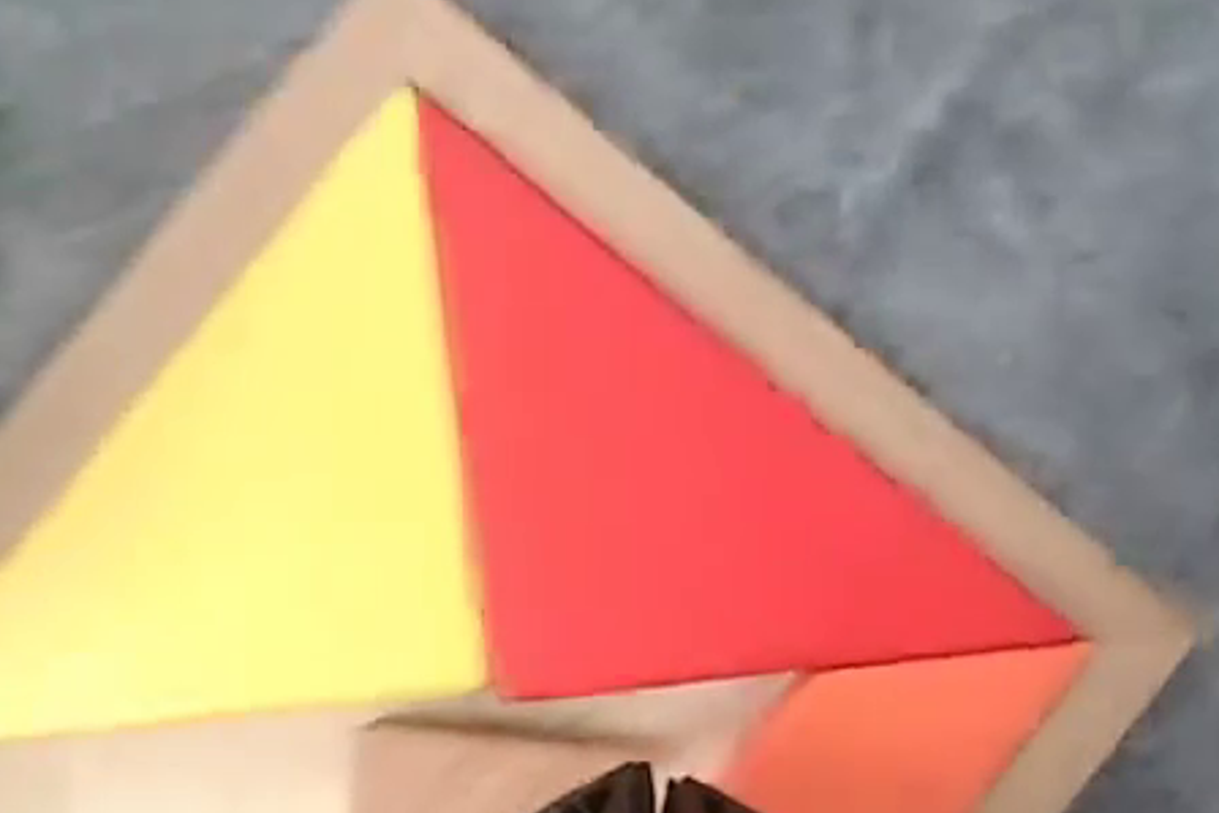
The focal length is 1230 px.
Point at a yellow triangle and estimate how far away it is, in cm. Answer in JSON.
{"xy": [254, 547], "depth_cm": 13.7}
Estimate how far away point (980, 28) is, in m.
0.154
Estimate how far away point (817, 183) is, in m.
0.152
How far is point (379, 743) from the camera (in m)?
0.144
